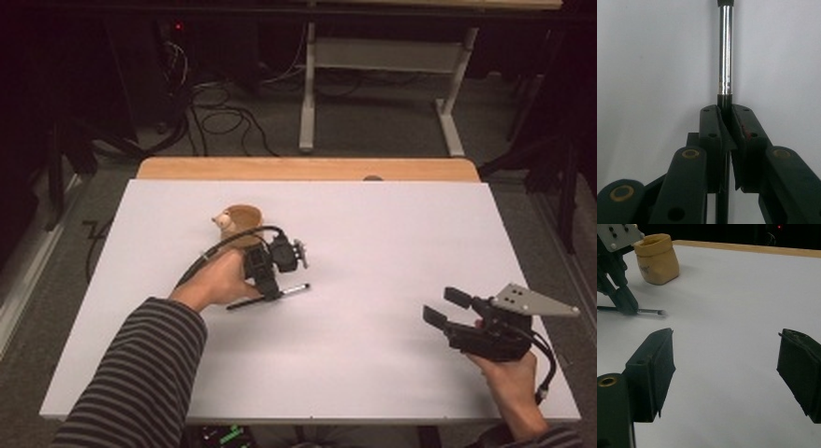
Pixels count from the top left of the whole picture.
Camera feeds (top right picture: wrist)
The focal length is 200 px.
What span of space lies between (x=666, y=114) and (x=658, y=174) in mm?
36

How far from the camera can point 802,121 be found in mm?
111

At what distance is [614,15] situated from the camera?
4.03 inches

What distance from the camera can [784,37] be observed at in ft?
0.339

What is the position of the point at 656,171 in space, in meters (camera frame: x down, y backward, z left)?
(0.035, -0.117, 0.031)

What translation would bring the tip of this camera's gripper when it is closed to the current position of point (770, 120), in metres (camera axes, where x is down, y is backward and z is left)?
(-0.003, 0.003, -0.026)

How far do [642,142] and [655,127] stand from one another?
1.2 centimetres

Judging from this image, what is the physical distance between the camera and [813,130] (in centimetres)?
11.2

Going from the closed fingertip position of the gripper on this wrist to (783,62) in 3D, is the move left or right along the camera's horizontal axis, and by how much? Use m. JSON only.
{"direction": "right", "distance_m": 0.031}

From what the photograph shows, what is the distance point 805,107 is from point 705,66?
58 mm

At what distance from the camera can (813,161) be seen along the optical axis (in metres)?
0.115

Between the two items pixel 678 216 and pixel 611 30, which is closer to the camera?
pixel 678 216

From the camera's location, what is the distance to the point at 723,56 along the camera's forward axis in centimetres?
9.9

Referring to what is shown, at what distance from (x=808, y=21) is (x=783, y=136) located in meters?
0.060

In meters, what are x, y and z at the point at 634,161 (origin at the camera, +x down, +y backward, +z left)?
(0.029, -0.116, 0.044)

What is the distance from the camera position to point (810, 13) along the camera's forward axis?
101mm

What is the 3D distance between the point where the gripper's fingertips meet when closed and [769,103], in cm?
2.8

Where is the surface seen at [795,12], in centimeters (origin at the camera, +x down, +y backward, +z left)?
(-5.0, -10.1, -4.3)

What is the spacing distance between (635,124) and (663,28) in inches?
2.11

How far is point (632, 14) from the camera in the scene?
0.102 m

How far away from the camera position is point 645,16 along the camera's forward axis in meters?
0.102

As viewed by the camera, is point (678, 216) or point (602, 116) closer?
point (678, 216)

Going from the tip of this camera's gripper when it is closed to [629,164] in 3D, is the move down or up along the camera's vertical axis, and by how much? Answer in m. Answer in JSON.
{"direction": "down", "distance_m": 0.023}

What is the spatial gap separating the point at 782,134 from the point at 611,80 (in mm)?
98
